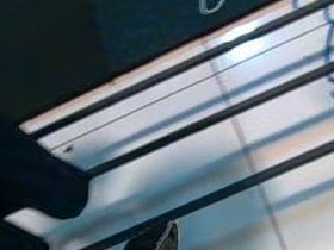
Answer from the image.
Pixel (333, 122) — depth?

0.705 meters

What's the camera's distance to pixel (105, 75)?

0.940 meters

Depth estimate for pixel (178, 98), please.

0.843 meters

